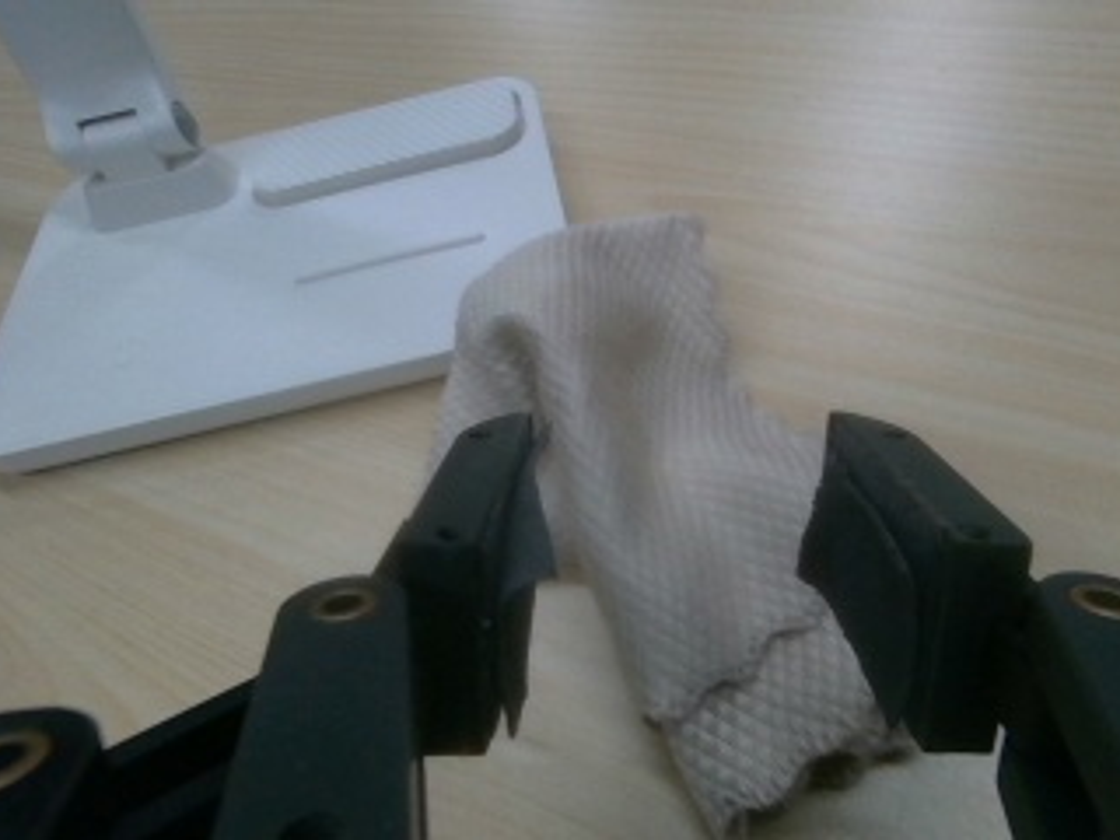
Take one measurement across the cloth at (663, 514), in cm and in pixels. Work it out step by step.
True size ~ 11.9 cm
Endpoints: (515, 252), (808, 770)
Size in pixels = sqrt((808 - 515)**2 + (770 - 252)**2) = 595 px
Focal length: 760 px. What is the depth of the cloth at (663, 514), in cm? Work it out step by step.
Depth = focal length * true size / size in pixels = 760 * 11.9 / 595 = 15.2 cm
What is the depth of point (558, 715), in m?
0.15
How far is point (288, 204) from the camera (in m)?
0.24
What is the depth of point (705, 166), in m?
0.25
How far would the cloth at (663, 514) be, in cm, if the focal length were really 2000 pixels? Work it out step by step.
Depth = focal length * true size / size in pixels = 2000 * 11.9 / 595 = 40.0 cm
